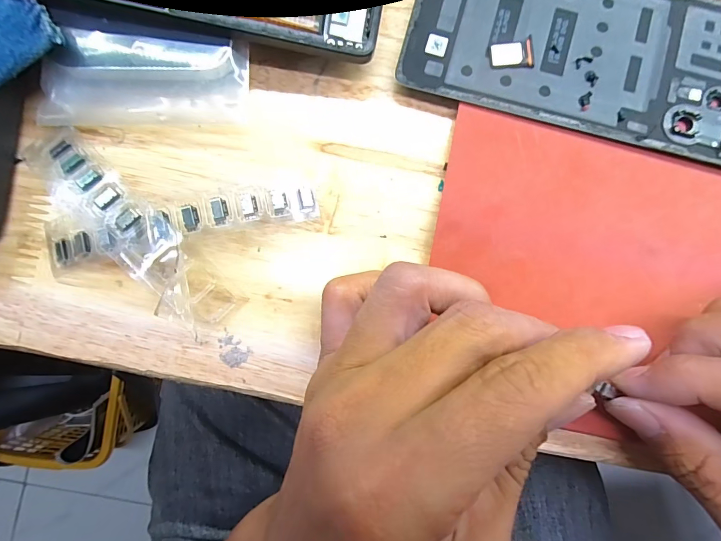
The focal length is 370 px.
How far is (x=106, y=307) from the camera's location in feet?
0.522

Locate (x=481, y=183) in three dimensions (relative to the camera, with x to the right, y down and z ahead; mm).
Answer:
(51, -36, 157)

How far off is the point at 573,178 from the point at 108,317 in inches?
8.06

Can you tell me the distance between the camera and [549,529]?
0.266 m

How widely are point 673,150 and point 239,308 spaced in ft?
0.637

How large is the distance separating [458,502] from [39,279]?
0.182 metres

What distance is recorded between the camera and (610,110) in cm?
15.7

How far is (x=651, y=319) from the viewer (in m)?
0.154

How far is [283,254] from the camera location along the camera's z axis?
16.3cm

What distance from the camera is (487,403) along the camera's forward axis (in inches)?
3.54

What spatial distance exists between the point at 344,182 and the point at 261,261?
0.050 meters

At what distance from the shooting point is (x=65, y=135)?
0.154 metres

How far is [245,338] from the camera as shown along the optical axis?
160 mm

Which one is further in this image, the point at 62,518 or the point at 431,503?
the point at 62,518

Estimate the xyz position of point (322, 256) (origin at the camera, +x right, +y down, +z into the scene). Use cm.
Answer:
(-1.7, -0.6, 16.3)

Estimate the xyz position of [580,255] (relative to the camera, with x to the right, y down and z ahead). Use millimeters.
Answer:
(91, -6, 155)

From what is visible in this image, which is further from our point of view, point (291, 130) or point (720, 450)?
point (291, 130)

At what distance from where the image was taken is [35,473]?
2.719 ft

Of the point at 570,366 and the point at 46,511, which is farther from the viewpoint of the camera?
the point at 46,511

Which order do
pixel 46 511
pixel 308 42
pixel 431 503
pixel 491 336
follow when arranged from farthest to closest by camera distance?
1. pixel 46 511
2. pixel 308 42
3. pixel 491 336
4. pixel 431 503

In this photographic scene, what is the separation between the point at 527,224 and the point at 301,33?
4.70 inches

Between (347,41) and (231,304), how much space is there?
11.9cm

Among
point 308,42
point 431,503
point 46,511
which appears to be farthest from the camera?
point 46,511
